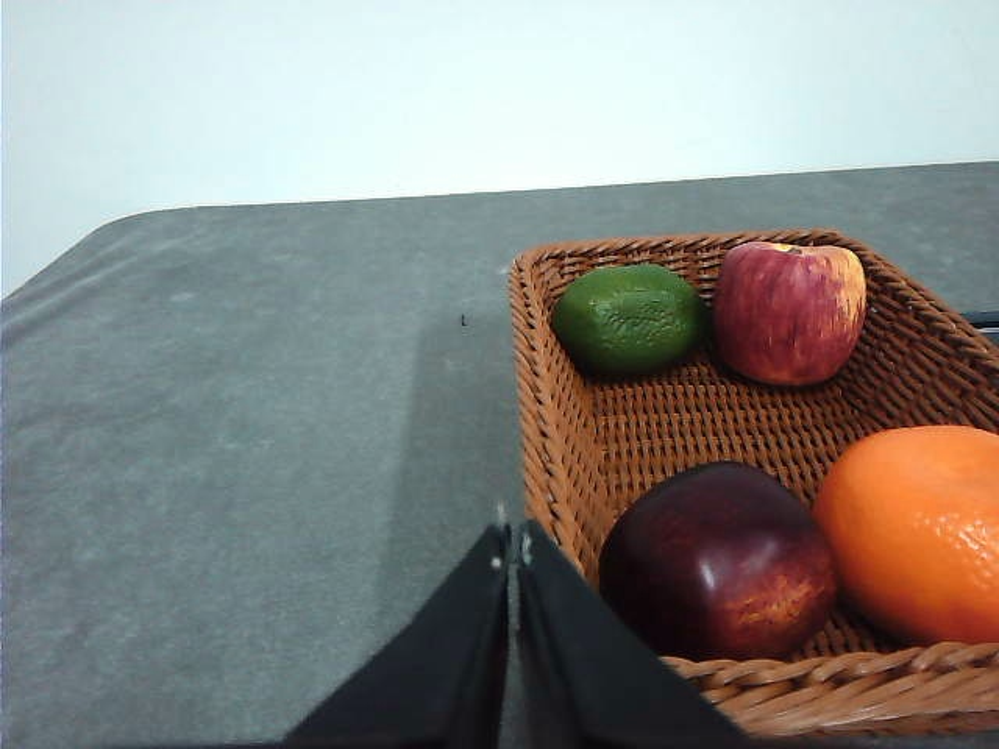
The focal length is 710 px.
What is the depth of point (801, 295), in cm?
32.8
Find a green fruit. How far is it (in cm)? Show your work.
Pixel: (628, 319)
Edge pixels: (567, 348), (692, 286)
Size in the image = √((692 - 567)² + (348 - 286)²) = 140 px
Physical size ≈ 7.3 cm
Depth = focal length × physical size / size in the image = 710 × 7.3 / 140 = 37.0 cm
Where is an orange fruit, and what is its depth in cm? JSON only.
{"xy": [915, 531], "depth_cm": 20.8}
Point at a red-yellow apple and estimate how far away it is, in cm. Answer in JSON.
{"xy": [790, 311], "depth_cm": 33.0}
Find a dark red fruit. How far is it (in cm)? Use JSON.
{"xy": [720, 562], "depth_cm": 19.7}
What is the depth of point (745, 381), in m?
0.376
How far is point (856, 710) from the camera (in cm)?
16.1
